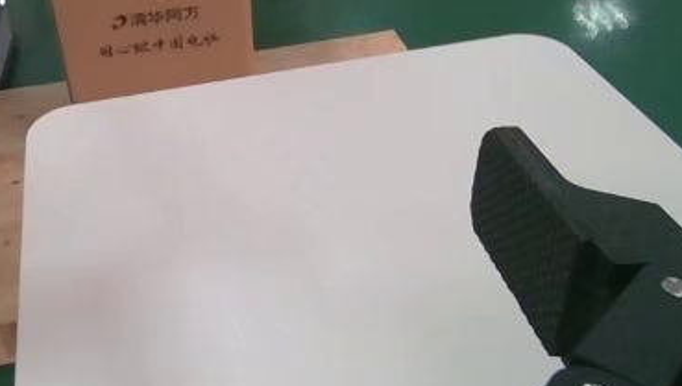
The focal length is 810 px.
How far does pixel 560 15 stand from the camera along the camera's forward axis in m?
2.396

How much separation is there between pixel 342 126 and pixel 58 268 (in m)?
0.302

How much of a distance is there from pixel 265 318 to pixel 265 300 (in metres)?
0.018

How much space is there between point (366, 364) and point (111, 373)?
0.173 metres

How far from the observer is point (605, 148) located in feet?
2.528

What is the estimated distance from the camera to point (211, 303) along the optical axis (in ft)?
1.964

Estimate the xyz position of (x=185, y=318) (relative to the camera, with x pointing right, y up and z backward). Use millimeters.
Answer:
(-113, -91, -586)

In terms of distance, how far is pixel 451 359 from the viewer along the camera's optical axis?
1.911 feet

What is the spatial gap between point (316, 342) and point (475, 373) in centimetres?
10.6

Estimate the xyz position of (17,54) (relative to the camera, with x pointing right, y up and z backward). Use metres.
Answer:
(-0.975, 0.415, -2.291)

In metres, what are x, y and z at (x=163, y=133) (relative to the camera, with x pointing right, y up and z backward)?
(-0.168, 0.055, -0.750)

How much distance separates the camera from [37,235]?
63.7cm

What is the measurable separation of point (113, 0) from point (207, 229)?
949 millimetres

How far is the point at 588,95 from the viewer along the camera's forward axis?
2.728ft

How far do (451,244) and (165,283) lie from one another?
0.742ft

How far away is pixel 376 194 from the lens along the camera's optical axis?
2.322 ft

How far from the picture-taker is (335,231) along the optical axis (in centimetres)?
67.0

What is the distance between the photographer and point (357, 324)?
59.8cm
